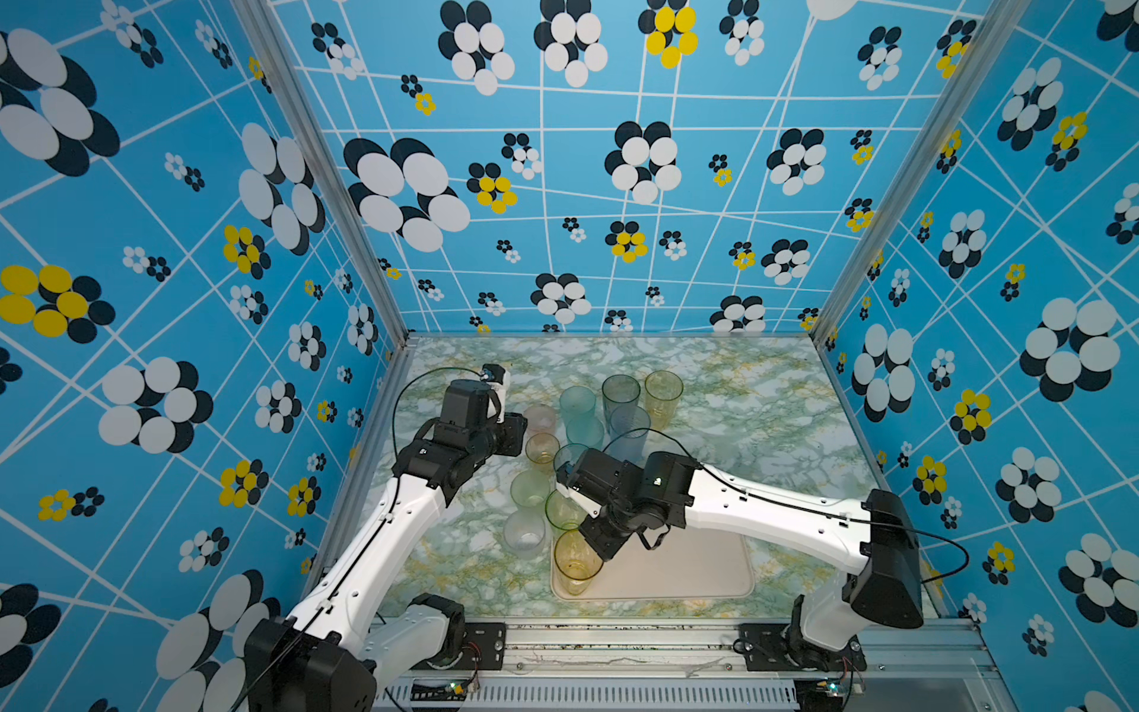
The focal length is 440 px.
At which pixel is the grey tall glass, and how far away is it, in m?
(627, 389), 0.947 m
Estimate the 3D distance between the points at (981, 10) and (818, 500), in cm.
86.5
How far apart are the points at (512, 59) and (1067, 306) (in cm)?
94.5
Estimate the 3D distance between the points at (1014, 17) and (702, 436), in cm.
88.2
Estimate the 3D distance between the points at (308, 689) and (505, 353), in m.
0.880
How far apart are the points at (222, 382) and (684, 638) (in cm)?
86.6
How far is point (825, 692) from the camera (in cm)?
71.1
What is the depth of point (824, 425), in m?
1.042
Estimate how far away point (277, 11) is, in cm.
70.9
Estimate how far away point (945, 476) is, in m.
0.843
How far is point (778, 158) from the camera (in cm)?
89.5
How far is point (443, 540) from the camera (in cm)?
87.6
